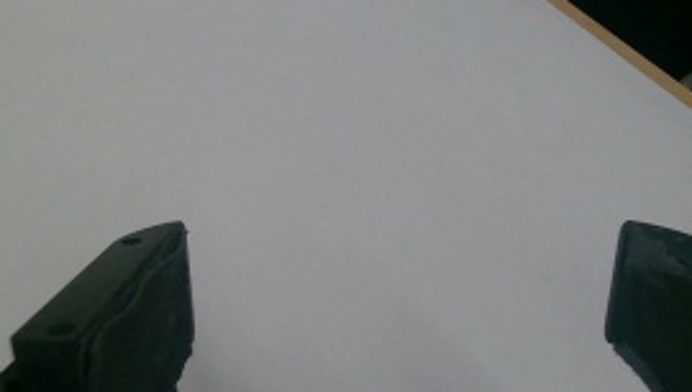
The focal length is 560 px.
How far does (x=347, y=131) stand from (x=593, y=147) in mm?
146

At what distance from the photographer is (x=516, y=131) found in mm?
278

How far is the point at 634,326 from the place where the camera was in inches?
3.56

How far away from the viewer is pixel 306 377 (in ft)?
0.491

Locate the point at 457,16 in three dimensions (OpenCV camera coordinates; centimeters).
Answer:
(6.9, -11.1, 35.0)

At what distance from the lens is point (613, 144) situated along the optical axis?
1.003 feet

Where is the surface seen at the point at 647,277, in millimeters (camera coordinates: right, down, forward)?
(48, 13, 87)

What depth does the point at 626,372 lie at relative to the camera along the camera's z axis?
0.192 meters

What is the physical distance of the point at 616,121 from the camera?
1.071 ft

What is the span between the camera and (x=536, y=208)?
9.45 inches

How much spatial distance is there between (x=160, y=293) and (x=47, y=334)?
21 millimetres

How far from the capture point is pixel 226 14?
0.859ft

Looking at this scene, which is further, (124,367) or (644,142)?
(644,142)

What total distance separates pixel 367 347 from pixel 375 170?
0.262 feet

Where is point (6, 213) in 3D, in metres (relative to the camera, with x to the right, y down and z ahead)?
(-0.094, 0.005, 0.153)

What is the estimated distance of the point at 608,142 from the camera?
1.000ft

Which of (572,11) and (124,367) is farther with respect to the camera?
(572,11)

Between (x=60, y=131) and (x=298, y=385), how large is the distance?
0.112 metres

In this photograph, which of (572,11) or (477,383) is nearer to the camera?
(477,383)

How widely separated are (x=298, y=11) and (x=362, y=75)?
53 millimetres

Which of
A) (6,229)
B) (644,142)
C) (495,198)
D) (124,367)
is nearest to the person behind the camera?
(124,367)

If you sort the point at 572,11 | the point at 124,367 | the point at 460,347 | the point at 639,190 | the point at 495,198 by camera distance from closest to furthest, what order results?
the point at 124,367, the point at 460,347, the point at 495,198, the point at 639,190, the point at 572,11

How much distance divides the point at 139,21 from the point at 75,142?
7.9 centimetres
